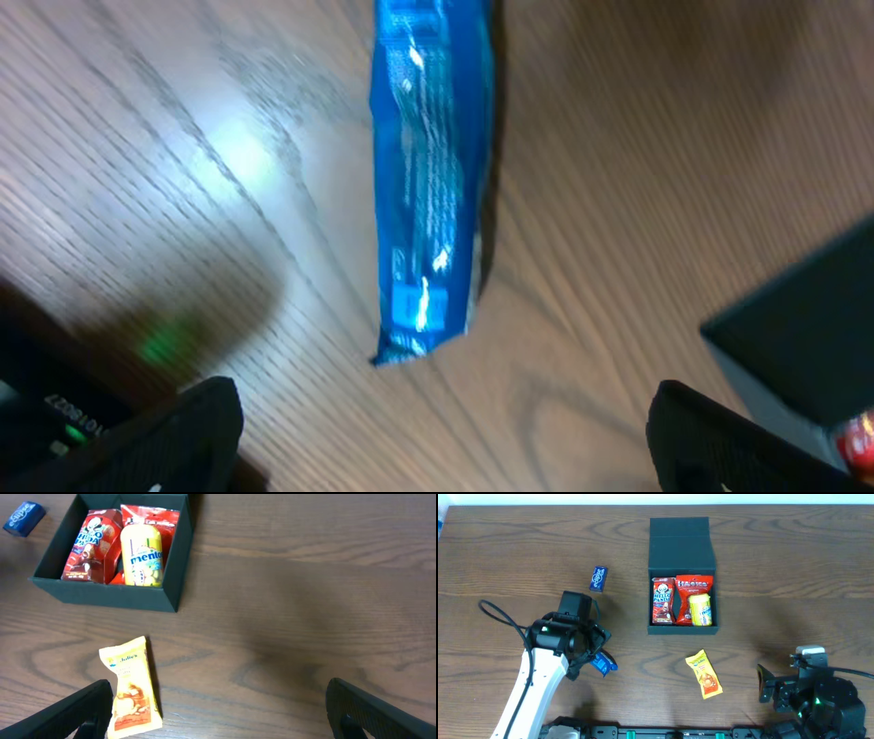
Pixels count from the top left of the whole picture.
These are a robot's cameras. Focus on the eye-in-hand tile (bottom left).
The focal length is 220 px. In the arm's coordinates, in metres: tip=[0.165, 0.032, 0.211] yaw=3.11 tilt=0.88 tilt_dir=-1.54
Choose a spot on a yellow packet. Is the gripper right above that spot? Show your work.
Yellow packet: pixel (133, 688)
Going straight down, the gripper lands at: (227, 713)
Error right in the image: about -0.125 m
Error up in the image: about 0.029 m
Image right, in the arm's axes = (cos(yaw), sin(yaw)) = (cos(3.11), sin(3.11)) = (-1.000, 0.032)
Image up, in the arm's axes = (-sin(yaw), cos(yaw)) = (-0.032, -1.000)
Move = error right * image right + error up * image up = -0.125 * (-1.000, 0.032) + 0.029 * (-0.032, -1.000) = (0.124, -0.033) m
Goal = tip + move = (0.165, 0.032) + (0.124, -0.033) = (0.289, -0.001) m
Distance to move = sqrt(0.124^2 + (-0.033)^2) = 0.128 m
Lined up (within 0.02 m)? 0.128 >= 0.02, so no
